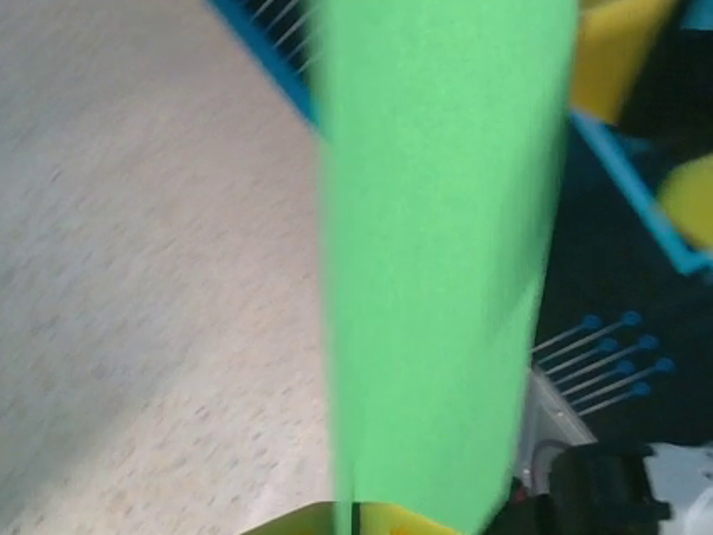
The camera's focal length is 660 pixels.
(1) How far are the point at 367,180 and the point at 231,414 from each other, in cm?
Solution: I'd say 34.3 cm.
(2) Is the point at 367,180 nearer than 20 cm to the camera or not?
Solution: yes
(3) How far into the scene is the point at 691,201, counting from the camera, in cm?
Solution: 17.1 cm, roughly.
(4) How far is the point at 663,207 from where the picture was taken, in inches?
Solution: Roughly 6.9 in.
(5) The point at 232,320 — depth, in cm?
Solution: The depth is 45.2 cm.
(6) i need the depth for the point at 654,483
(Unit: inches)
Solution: It's roughly 17.5 in from the lens.
